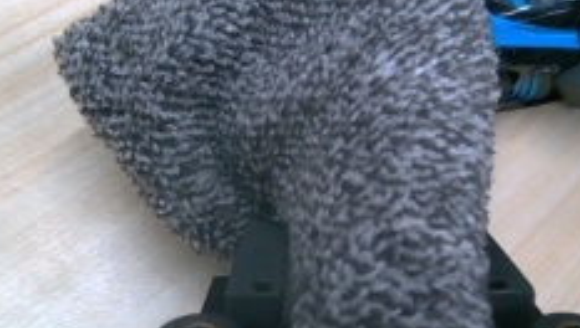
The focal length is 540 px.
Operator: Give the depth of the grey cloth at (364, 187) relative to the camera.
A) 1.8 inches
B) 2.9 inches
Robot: B
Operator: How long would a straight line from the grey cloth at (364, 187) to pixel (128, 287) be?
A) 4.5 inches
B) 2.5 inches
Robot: B
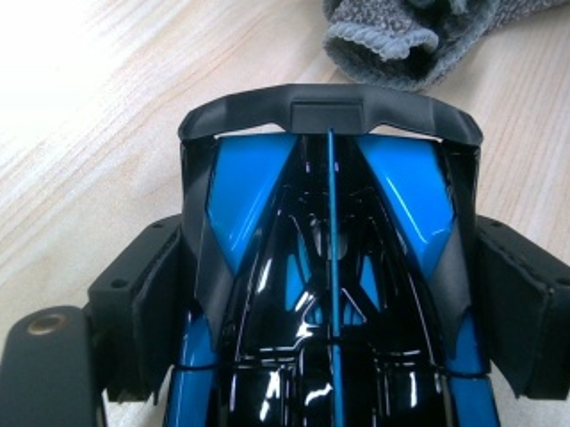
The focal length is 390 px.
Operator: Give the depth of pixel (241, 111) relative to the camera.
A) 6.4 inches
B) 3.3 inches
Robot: B
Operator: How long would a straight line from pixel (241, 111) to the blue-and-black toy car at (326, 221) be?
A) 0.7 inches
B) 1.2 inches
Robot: B
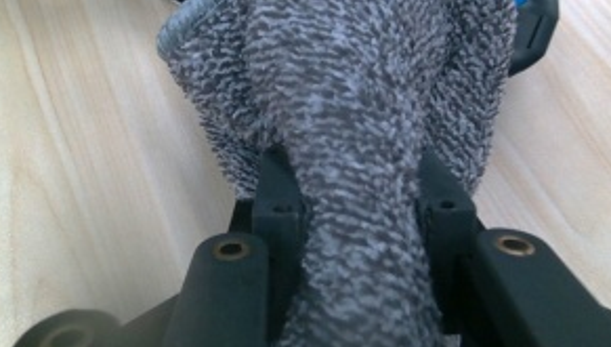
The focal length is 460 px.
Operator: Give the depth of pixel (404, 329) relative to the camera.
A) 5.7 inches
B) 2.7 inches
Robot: B
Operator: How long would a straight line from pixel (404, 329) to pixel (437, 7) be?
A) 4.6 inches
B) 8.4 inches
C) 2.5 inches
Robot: C
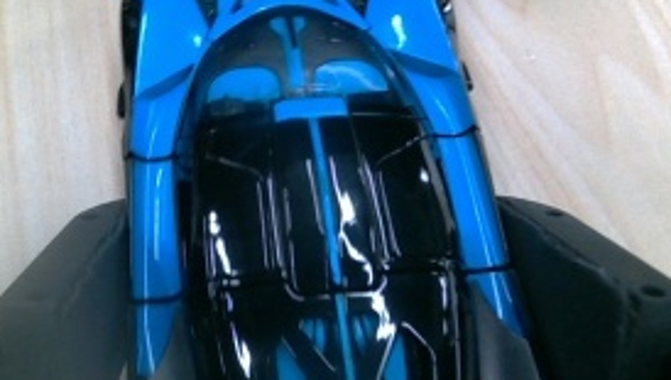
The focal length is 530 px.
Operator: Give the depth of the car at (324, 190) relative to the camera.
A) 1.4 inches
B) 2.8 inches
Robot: B
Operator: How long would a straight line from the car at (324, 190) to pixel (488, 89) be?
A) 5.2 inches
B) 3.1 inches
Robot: B
